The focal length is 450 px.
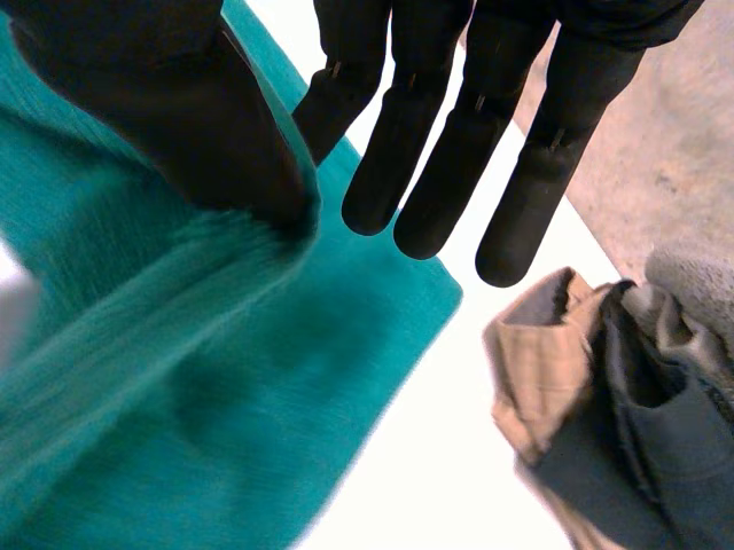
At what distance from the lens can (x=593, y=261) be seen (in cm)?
57.6

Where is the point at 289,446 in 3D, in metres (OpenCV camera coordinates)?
(-0.031, 0.074, 0.190)

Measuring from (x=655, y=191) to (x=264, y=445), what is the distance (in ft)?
1.959

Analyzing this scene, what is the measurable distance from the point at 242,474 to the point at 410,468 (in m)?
0.091

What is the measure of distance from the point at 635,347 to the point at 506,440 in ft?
0.348

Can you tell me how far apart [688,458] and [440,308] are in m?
0.147

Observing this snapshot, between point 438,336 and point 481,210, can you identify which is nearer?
point 438,336

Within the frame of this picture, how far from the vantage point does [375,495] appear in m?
0.210

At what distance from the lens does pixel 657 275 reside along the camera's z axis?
0.325 metres

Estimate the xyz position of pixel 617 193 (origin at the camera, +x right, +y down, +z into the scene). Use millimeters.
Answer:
(340, -105, 599)

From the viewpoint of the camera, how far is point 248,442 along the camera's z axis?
0.587 feet

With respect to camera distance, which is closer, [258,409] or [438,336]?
[258,409]

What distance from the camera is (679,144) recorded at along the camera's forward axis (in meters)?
0.544

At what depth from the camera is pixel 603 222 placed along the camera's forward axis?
0.620m

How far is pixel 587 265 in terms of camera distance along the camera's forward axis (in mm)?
550

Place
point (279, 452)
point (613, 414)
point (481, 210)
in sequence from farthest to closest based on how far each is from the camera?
point (481, 210) → point (613, 414) → point (279, 452)

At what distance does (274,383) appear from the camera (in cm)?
19.8

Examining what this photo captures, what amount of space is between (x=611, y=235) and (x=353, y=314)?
1.701 feet

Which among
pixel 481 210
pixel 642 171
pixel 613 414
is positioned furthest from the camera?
pixel 642 171

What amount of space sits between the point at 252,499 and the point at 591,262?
52.2 cm

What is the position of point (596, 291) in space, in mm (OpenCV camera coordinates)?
(193, 17, 370)

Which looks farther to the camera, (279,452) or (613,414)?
(613,414)

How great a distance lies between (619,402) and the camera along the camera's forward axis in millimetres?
236
